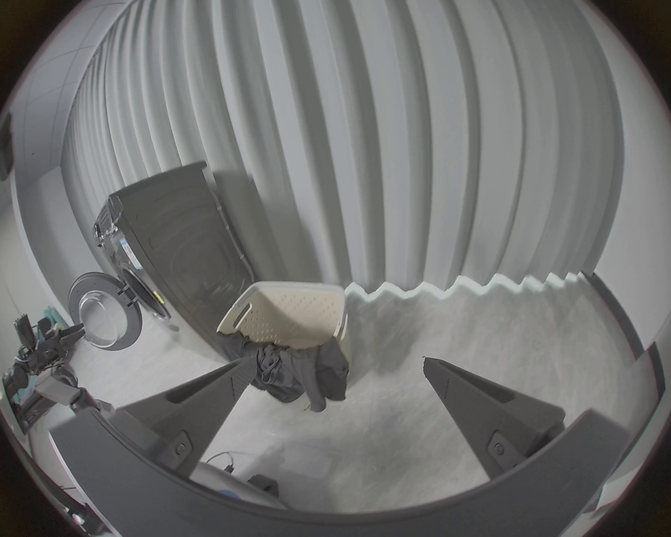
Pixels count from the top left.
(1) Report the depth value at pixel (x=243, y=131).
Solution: The camera is 0.574 meters from pixel (x=243, y=131).
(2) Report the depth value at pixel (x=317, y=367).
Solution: The camera is 0.353 meters from pixel (x=317, y=367).
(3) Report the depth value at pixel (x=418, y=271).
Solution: The camera is 0.862 meters from pixel (x=418, y=271).
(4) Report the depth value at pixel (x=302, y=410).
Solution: The camera is 0.557 meters from pixel (x=302, y=410).
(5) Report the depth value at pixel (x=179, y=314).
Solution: The camera is 0.495 meters from pixel (x=179, y=314).
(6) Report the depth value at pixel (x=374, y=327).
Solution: The camera is 0.819 meters from pixel (x=374, y=327).
